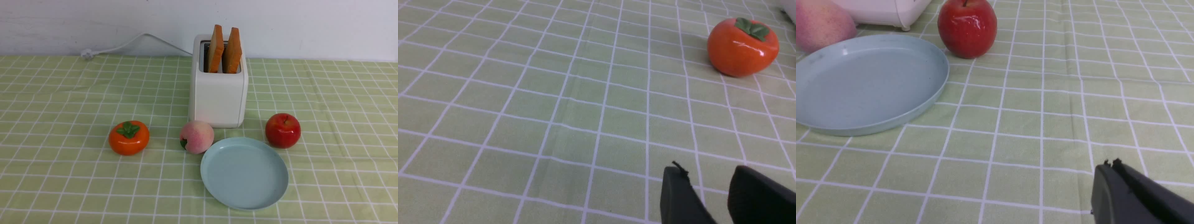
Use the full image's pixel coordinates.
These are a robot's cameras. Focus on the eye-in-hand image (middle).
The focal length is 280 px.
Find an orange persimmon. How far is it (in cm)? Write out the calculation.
Pixel: (742, 47)
Edges: (735, 77), (749, 19)
Size in the image = sqrt((749 - 735)^2 + (77 - 19)^2) = 60 px
True size: about 7.4 cm
Distance = focal length * true size / size in the image = 280 * 7.4 / 60 = 34.5 cm
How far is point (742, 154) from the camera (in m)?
0.268
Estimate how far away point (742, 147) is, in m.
0.275
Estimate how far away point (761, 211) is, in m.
0.093
